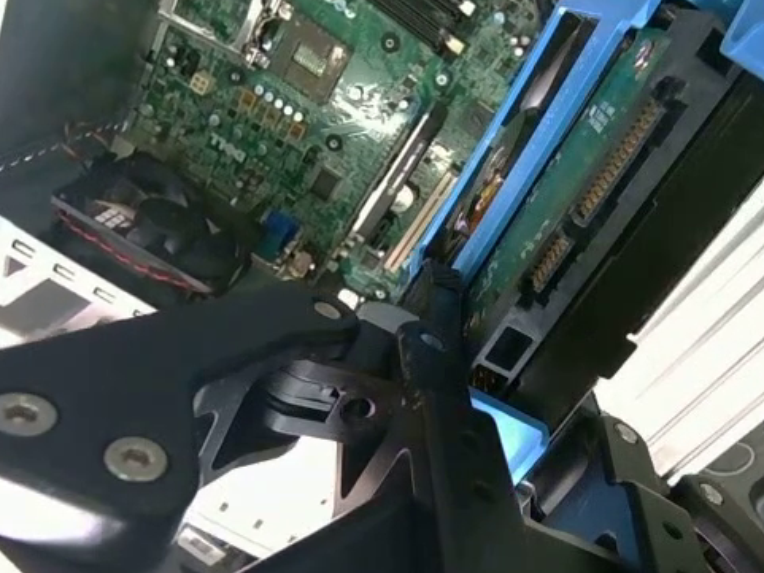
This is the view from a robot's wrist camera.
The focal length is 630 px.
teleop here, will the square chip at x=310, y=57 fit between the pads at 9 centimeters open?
Yep.

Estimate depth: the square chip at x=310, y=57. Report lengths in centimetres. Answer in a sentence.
The depth of the square chip at x=310, y=57 is 39.9 centimeters.

